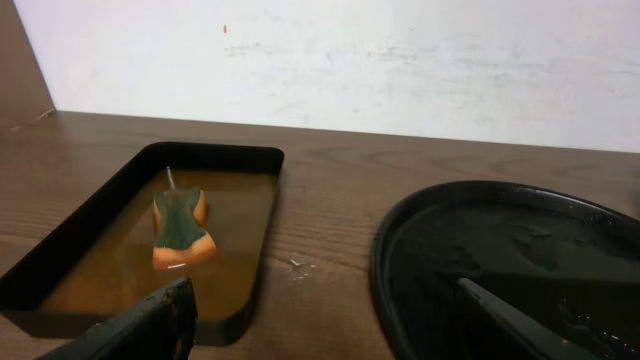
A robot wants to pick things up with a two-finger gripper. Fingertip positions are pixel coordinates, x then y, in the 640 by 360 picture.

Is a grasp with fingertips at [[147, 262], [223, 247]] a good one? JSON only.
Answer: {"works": true}

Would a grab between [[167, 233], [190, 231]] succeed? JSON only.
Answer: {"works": false, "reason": "too_narrow"}

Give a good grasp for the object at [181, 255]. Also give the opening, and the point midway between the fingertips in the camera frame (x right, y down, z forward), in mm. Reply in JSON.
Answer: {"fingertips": [[146, 237], [211, 227]], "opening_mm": 63, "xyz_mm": [-149, 54, 337]}

